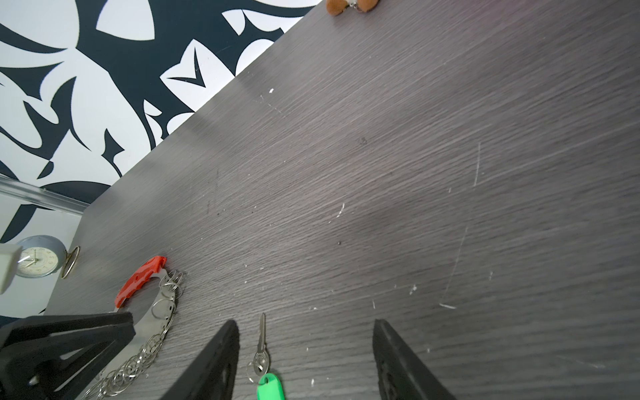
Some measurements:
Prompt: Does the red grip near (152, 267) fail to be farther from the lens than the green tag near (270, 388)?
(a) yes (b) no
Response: b

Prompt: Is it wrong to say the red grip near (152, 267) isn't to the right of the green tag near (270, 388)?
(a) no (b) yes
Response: a

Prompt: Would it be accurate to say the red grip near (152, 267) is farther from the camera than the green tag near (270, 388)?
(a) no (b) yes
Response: b

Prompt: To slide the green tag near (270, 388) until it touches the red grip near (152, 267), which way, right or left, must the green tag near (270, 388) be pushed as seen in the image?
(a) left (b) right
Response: a

